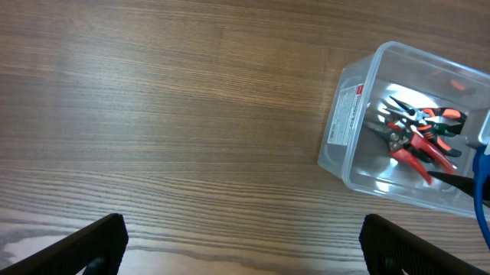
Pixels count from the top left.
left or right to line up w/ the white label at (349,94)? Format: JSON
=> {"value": "right"}
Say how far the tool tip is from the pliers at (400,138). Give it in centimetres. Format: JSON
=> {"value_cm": 39}
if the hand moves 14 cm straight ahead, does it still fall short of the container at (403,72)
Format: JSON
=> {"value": true}
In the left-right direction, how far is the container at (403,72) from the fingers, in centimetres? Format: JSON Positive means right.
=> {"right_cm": 25}
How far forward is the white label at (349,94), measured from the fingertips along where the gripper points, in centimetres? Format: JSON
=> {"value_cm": 25}
